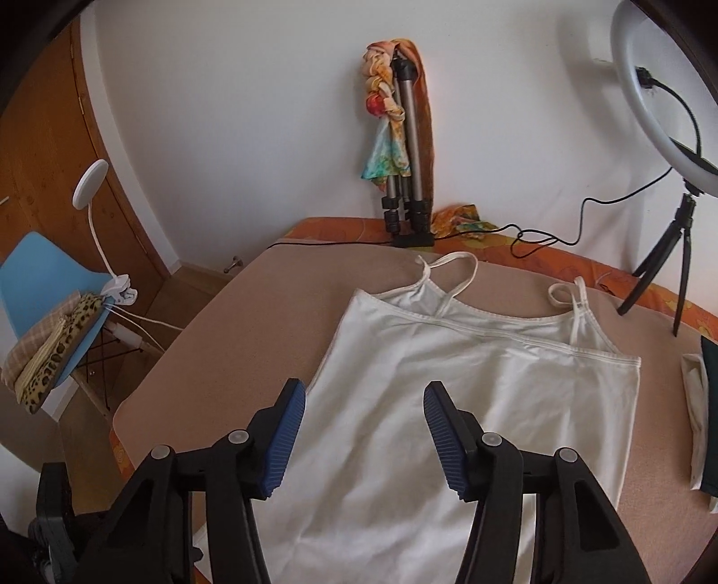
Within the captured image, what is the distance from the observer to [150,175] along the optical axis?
90.7cm

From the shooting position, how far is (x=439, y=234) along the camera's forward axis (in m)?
0.447

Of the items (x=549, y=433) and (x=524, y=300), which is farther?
(x=524, y=300)

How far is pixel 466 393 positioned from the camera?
0.804 ft

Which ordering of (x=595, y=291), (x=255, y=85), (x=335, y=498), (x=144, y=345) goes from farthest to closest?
(x=144, y=345)
(x=255, y=85)
(x=595, y=291)
(x=335, y=498)

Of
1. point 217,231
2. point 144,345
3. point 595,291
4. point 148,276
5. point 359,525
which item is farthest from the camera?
point 148,276

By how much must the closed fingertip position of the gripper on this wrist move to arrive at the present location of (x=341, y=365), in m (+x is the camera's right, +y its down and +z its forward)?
(-0.023, 0.022, 0.167)

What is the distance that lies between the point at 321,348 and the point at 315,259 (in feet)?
0.671

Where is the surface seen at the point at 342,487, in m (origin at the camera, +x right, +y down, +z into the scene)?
(-0.017, 0.151, 0.203)

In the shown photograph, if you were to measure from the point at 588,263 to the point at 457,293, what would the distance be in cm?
26.3

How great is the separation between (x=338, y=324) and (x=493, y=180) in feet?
1.077

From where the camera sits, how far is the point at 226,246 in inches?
38.16

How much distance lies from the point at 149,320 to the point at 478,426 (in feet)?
5.128

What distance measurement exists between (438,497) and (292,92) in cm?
64.9

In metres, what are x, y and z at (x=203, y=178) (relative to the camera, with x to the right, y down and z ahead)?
(-0.524, -0.444, 0.730)

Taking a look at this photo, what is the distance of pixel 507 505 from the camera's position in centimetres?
4.7

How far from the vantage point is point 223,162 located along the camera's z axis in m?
0.636

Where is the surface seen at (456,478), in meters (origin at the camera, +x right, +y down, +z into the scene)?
(0.029, 0.052, 0.071)

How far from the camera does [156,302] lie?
123.7cm

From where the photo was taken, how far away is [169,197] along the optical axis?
944mm

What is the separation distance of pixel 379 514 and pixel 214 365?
0.290 m

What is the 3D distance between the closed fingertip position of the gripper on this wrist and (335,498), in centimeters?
14.2

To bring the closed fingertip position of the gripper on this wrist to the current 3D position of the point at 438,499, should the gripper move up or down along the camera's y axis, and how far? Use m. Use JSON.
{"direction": "down", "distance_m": 0.115}

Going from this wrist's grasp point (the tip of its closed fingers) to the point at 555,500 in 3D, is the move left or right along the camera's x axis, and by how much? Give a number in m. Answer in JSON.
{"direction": "right", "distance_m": 0.052}

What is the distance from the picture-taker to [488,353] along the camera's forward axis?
0.266 meters

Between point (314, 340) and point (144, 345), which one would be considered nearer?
point (314, 340)

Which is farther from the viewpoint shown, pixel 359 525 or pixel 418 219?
pixel 418 219
